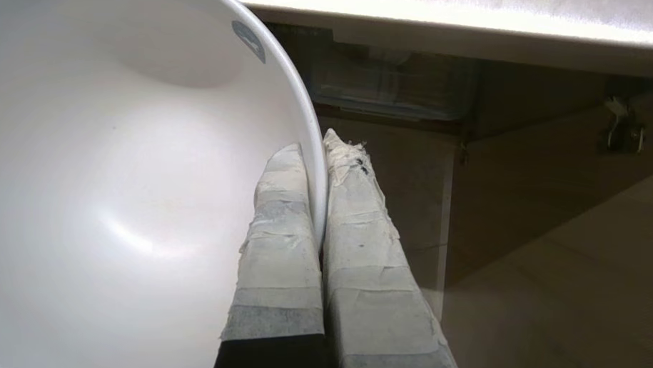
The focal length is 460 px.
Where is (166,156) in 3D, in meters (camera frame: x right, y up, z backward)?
(-0.063, 0.011, -0.177)

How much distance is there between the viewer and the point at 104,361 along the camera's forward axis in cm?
14.5

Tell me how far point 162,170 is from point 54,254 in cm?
5.0

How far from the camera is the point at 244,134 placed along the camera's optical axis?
16.9 cm

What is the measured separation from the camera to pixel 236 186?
17.5 centimetres

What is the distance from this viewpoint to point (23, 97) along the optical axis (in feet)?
0.49

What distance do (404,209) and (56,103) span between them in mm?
961

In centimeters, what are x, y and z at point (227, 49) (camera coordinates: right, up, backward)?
(-3.3, 4.4, -14.8)

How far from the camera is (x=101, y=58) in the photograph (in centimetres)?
15.6

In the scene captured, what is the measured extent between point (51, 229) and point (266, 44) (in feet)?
0.35

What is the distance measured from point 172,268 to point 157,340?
1.14 inches

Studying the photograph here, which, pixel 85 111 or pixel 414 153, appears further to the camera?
pixel 414 153

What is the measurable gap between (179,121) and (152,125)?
0.01m

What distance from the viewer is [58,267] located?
158 millimetres

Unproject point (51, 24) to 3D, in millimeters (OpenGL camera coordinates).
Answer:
(-88, 51, -138)

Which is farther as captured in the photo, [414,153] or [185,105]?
[414,153]

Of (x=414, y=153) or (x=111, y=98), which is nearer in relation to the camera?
(x=111, y=98)

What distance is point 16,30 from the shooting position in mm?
135

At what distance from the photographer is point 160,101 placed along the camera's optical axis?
171 millimetres

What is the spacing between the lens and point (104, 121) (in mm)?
169

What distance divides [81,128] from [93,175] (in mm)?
18
